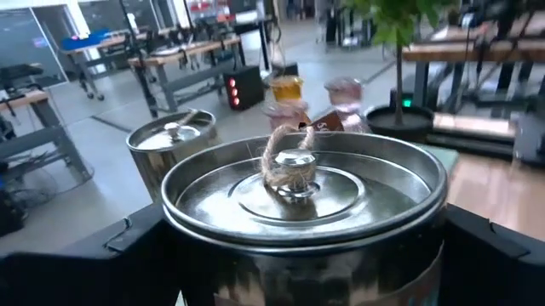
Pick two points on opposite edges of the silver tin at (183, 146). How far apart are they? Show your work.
True size ≈ 7.2 cm
Edges: (138, 168), (215, 132)
Apparent size = √((215 - 138)² + (168 - 132)²) = 85 px
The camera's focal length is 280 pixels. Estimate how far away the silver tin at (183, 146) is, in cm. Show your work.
Depth = focal length · true size / apparent size = 280 · 7.2 / 85 = 23.7 cm
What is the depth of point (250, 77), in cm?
358.7
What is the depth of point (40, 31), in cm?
440.7
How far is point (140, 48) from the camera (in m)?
3.54
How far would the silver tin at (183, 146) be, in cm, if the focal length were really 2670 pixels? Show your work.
Depth = focal length · true size / apparent size = 2670 · 7.2 / 85 = 226.2 cm
